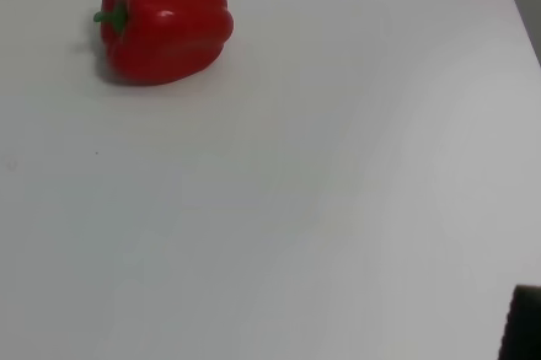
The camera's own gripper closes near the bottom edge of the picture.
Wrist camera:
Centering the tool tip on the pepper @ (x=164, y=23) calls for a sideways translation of 1.3 centimeters to the left.
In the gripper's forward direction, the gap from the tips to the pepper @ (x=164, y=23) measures 38.6 centimeters.
